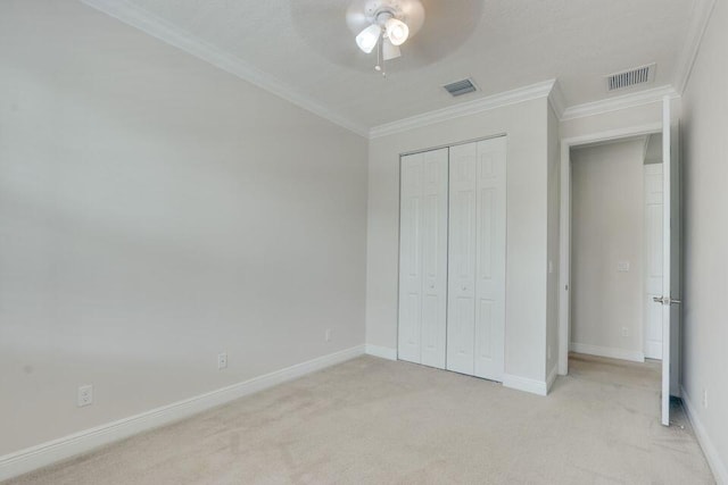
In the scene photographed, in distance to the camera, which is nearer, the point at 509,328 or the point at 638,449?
the point at 638,449

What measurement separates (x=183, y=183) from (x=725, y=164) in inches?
128

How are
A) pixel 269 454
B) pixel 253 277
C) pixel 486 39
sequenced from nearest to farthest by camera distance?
pixel 269 454, pixel 486 39, pixel 253 277

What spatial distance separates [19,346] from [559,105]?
4.41 meters

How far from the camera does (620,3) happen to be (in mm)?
2170

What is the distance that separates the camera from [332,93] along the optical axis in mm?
3473

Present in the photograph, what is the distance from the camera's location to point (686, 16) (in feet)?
7.38

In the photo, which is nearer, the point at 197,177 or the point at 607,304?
the point at 197,177

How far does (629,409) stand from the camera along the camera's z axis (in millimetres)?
2844

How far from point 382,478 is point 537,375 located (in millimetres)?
1888

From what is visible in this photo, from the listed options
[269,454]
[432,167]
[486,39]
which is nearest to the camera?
[269,454]

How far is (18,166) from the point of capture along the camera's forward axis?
75.7 inches

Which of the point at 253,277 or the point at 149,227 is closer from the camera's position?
the point at 149,227

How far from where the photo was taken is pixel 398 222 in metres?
4.22

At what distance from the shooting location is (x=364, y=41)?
198 centimetres

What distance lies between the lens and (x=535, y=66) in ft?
9.47

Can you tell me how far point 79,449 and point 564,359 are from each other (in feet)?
13.2

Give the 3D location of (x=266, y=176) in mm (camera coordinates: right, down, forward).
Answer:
(-863, -586, 3215)

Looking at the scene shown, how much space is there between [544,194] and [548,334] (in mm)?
1270

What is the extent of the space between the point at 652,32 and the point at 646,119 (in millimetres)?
1115

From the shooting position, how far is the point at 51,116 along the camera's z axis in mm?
2041

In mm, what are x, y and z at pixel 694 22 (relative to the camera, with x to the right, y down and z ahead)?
(2072, -1384, 2271)

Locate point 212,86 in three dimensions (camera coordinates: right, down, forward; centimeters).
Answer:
(-118, -121, 281)
